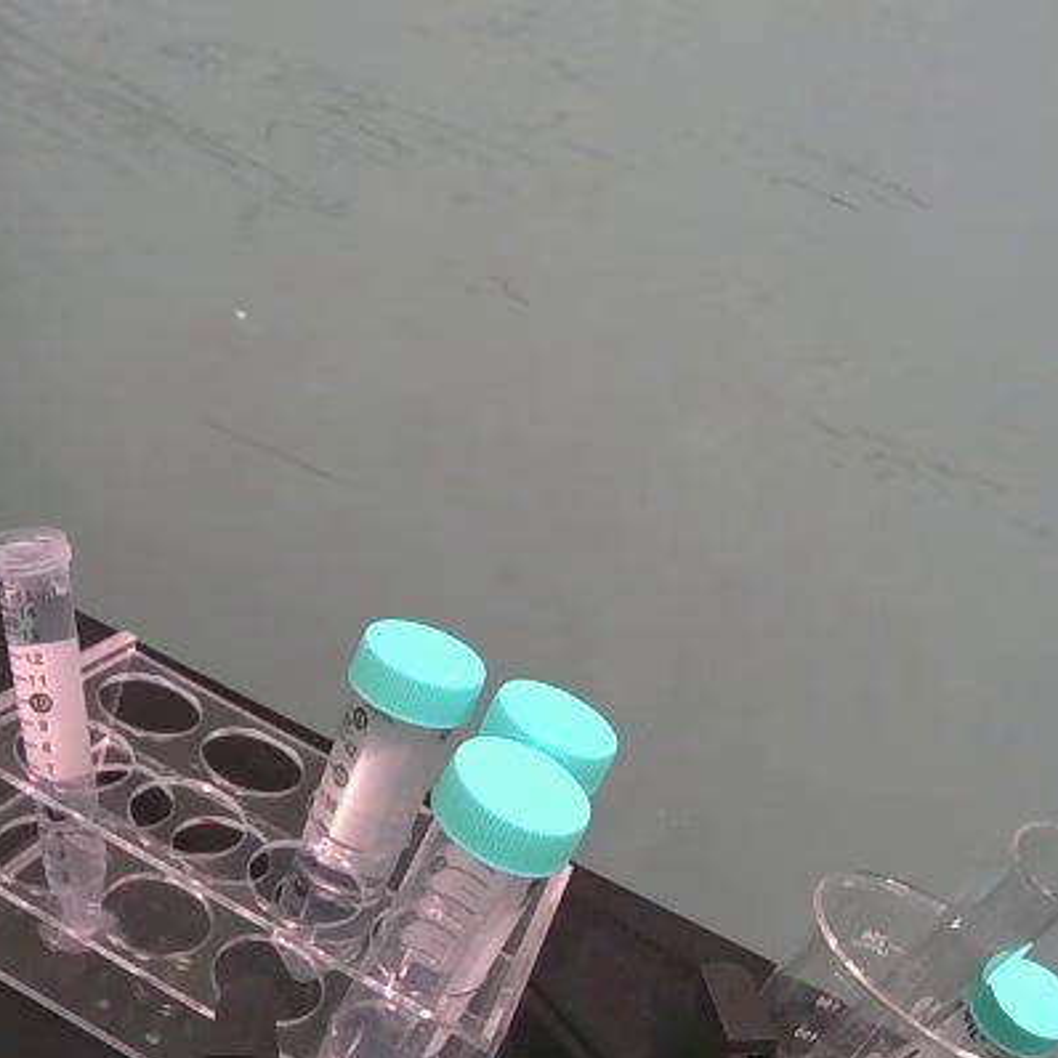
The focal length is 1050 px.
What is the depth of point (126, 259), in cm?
77.8
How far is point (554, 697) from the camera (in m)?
0.276
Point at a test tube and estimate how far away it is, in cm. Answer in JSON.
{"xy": [27, 556], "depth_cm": 24.5}
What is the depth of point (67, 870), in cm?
28.2
